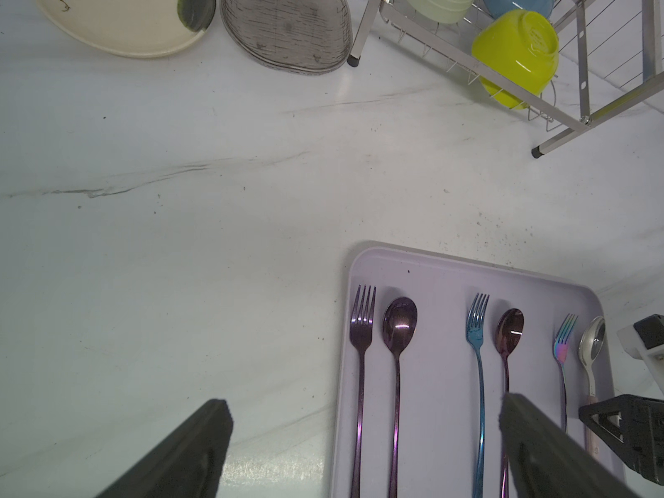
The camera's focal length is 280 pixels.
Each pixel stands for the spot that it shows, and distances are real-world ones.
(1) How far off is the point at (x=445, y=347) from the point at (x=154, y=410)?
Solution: around 28.0 centimeters
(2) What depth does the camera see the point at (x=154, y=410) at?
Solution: around 22.8 centimeters
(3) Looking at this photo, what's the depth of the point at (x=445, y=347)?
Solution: around 30.9 centimeters
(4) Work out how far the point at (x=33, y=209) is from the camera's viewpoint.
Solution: around 23.2 centimeters
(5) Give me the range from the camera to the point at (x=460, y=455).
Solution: around 29.0 centimeters
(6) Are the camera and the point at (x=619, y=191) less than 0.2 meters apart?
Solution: no
